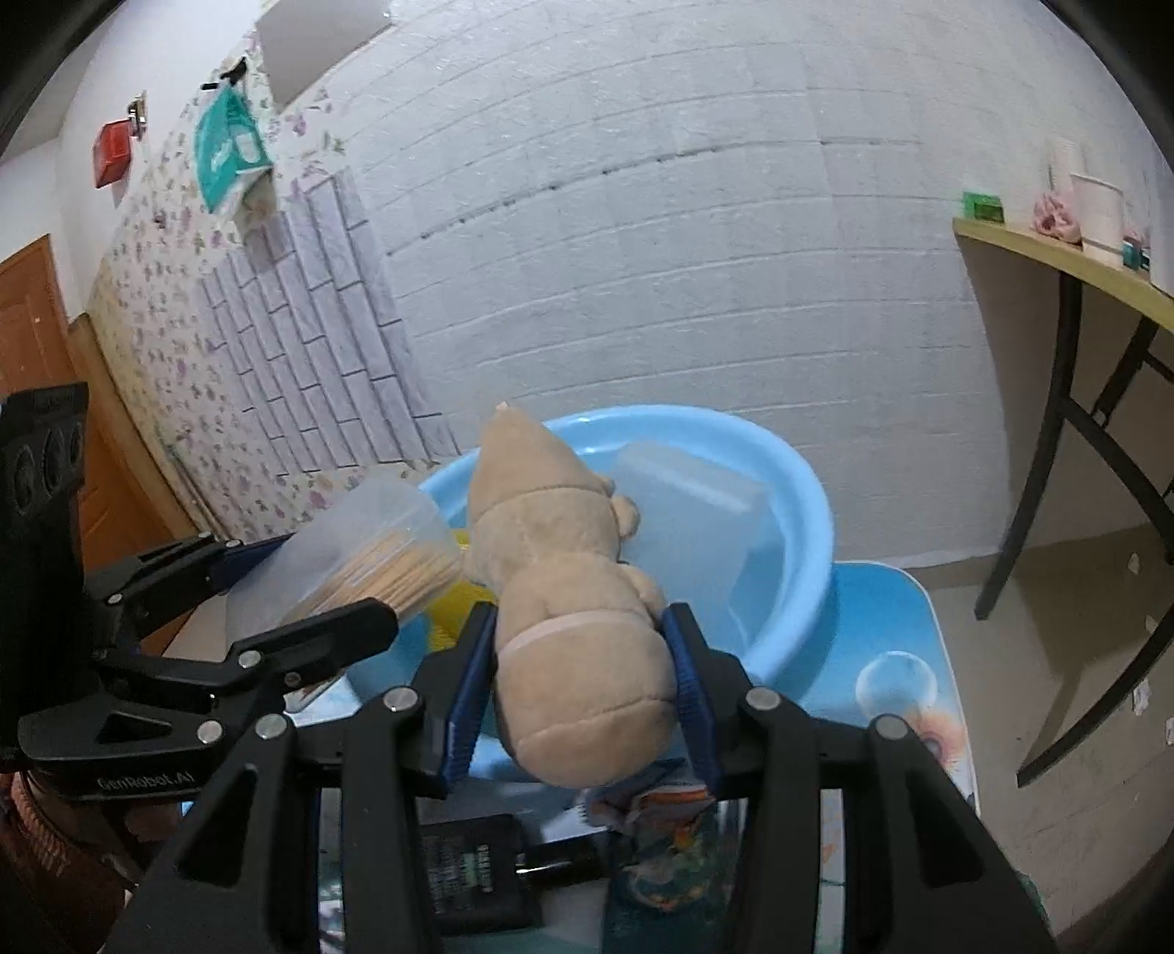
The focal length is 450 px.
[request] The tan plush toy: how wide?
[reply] 4.0 cm
